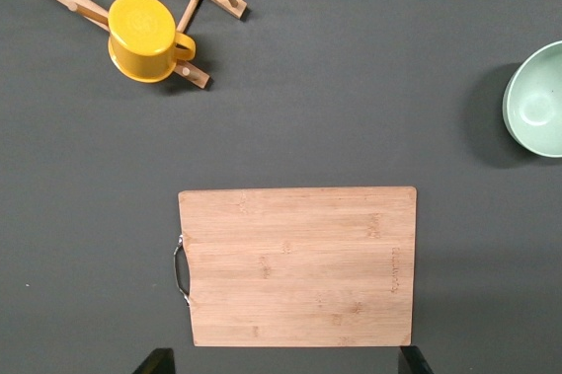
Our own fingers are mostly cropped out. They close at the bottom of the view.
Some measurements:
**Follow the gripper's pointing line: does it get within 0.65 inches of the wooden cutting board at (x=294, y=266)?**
no

